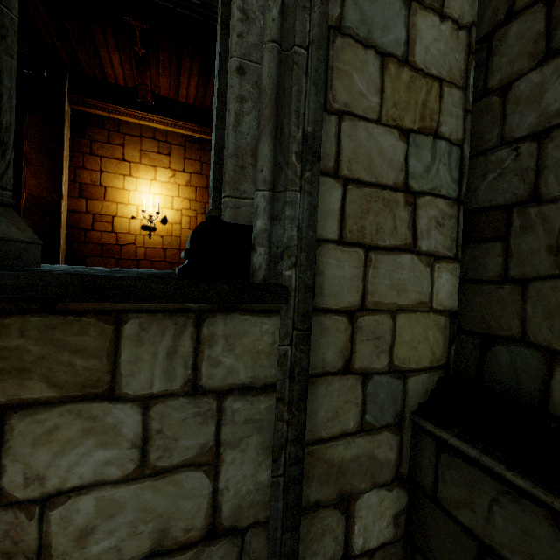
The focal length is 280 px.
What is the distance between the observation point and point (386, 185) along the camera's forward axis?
158cm

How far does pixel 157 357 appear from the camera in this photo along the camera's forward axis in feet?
3.80

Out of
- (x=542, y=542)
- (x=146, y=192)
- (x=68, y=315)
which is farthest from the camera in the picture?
(x=146, y=192)

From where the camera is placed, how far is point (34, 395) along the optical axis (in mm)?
1017

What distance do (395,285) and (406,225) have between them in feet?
1.19

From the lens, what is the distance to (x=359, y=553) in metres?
1.61

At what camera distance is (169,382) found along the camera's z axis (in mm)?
1180

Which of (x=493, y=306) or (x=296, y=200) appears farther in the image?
(x=493, y=306)

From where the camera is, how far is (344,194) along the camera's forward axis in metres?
1.48

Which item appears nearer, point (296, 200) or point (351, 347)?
point (296, 200)

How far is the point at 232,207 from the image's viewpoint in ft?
4.65

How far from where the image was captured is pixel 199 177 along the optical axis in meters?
7.87

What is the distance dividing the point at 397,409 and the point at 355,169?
4.64 ft

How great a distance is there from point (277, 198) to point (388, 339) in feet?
3.34

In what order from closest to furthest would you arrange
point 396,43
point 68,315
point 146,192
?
point 68,315 → point 396,43 → point 146,192

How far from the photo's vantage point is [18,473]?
100cm

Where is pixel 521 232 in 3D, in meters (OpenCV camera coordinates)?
(1.32, -0.26, 1.53)

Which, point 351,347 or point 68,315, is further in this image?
point 351,347

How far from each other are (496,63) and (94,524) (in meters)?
3.10

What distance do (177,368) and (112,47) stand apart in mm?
7377

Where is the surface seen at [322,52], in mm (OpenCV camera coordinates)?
(201, -1077, 1323)

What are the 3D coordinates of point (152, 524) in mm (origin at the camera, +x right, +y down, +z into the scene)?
(-536, 1029, 1178)

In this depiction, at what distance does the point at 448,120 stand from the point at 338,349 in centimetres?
156
